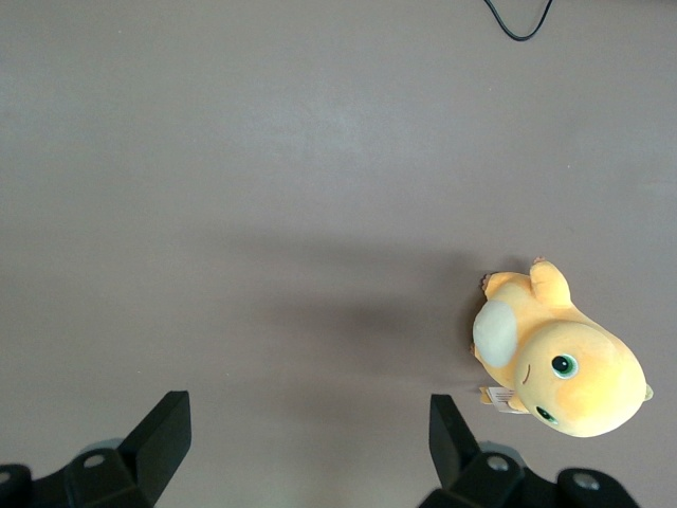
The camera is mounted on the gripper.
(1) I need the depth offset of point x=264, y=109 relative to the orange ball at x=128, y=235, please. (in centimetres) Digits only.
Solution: Orange ball not found
(2) Give the pixel coordinates of a plush toy.
Solution: x=561, y=365
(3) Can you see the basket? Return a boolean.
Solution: False
